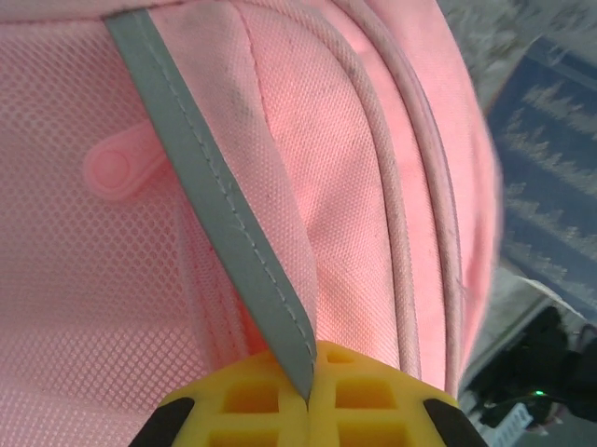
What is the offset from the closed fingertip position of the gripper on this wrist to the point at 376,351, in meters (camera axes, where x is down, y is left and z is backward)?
(0.003, -0.022, -0.015)

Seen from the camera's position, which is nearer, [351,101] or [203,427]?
[203,427]

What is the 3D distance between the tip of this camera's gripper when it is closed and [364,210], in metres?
0.04

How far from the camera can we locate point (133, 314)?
86 mm

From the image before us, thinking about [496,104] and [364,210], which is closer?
[364,210]

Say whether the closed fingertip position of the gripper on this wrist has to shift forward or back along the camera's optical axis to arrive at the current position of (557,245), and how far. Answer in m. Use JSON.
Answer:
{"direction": "forward", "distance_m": 0.126}

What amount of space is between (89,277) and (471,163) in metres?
0.14

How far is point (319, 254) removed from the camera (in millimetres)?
101

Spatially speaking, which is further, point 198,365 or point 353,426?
point 198,365

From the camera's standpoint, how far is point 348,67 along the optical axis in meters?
0.10

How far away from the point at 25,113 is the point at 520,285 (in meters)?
0.58

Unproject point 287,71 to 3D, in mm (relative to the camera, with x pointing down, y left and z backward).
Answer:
(-40, 2, -96)

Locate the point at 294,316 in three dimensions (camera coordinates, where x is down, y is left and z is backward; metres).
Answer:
(0.017, 0.000, -0.068)

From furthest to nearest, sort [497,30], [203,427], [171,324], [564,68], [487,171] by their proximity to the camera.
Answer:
[497,30] > [564,68] > [487,171] > [171,324] > [203,427]

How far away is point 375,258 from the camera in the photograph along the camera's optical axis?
0.11 m

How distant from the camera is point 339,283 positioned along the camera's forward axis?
0.336ft

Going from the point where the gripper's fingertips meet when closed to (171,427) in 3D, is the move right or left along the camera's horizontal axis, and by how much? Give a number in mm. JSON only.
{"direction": "left", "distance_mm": 21}

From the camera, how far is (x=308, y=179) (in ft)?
0.33

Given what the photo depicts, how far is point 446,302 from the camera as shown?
0.13m

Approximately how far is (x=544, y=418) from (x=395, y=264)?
56.9 cm

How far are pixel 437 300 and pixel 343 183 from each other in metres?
0.06

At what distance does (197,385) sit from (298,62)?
81mm

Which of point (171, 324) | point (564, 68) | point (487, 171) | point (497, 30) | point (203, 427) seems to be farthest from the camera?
point (497, 30)

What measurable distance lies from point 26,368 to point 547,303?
2.053ft

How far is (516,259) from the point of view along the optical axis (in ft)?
0.74

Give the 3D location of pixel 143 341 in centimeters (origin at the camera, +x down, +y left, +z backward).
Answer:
(2.8, 3.7, -8.7)

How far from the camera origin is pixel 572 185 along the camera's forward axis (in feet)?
0.71
